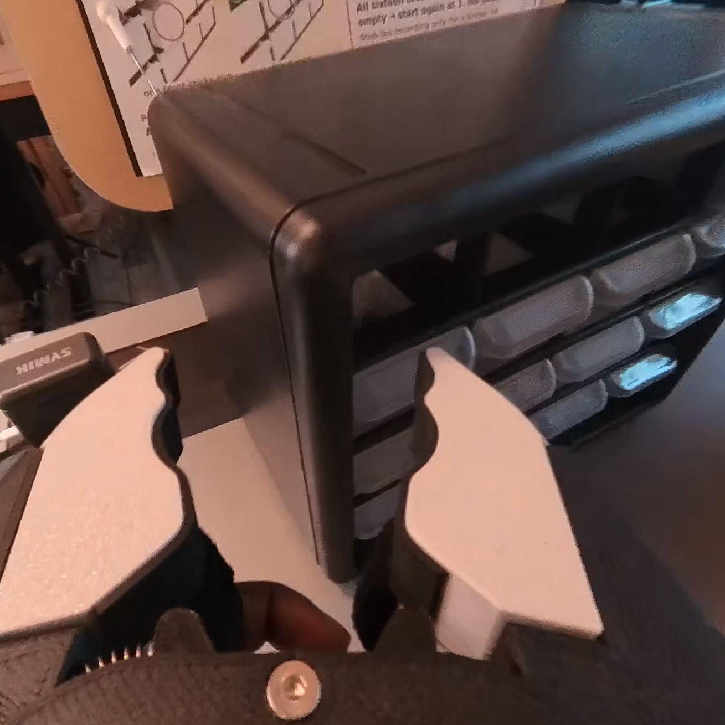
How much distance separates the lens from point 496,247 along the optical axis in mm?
192

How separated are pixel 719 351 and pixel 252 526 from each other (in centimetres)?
37.8

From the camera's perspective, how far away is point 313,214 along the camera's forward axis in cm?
10.8

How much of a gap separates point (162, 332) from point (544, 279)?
1.126 feet

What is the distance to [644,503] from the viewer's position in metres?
0.293

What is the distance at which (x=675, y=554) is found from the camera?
27.1cm

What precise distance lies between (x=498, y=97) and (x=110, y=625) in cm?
18.0

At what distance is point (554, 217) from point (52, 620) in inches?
8.18

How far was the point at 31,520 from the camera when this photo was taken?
0.065 m

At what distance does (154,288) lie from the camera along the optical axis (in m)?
1.692

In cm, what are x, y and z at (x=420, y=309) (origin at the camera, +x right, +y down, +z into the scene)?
(1.9, -1.8, 16.8)

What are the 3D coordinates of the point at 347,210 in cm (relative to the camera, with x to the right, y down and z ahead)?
(-0.5, -3.6, 11.0)

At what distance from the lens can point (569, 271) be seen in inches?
7.39

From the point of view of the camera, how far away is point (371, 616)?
0.232 meters

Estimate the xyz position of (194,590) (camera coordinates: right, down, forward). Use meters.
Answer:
(-0.030, 0.040, 0.072)

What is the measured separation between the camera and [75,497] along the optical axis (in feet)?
0.230
